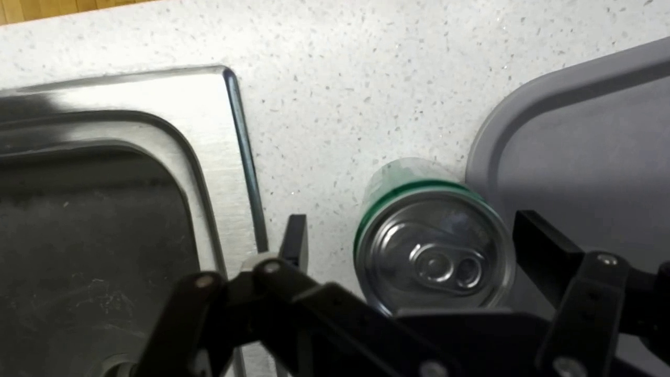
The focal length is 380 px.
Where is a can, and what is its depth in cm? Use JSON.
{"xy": [436, 258], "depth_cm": 13.1}
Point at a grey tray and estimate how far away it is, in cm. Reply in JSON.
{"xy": [568, 161], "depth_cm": 21.8}
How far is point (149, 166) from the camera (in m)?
0.366
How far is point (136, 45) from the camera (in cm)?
23.4
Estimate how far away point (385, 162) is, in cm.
23.0
